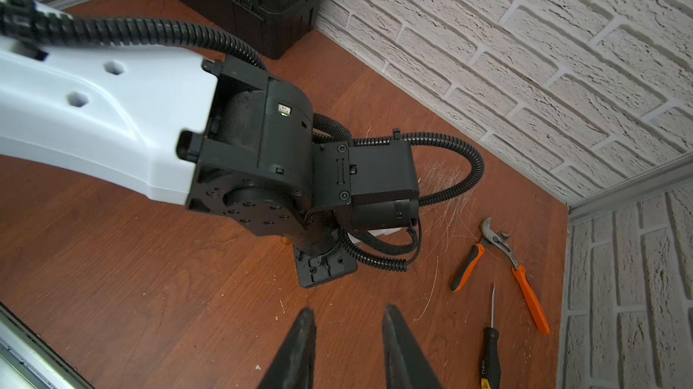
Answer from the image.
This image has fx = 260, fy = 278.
What is the lateral distance, with direction, from the gripper tips to the black-handled screwdriver at x=491, y=359?
Right: 0.21 metres.
How far above or below the gripper's pointing line does the black-handled screwdriver at x=491, y=359 sit in the in-hand camera?
Down: 0.32 metres.
fingertips to the black-handled screwdriver at x=491, y=359, forward component along the approach axis only?
0.17 metres.
